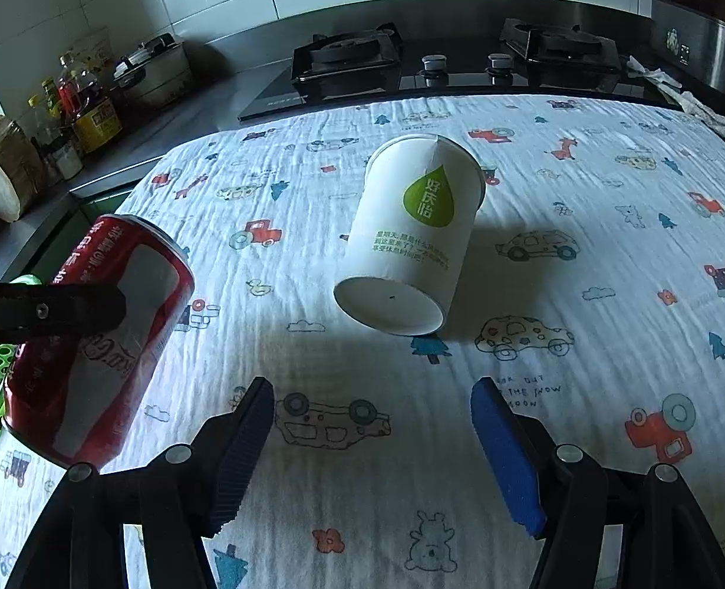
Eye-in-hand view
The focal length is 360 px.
Quick one: depth of the point at (278,39)? Measure in inches. Return JSON.
=> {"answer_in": 30}
What's the length of the vector from the red can at pixel (99,339) to the paper cup at pixel (412,237)? Measure in inches. Return JSON.
=> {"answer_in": 5}
Camera distance of the red can at pixel (99,339)? Measure in inches. Return JSON.
=> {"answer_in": 4}
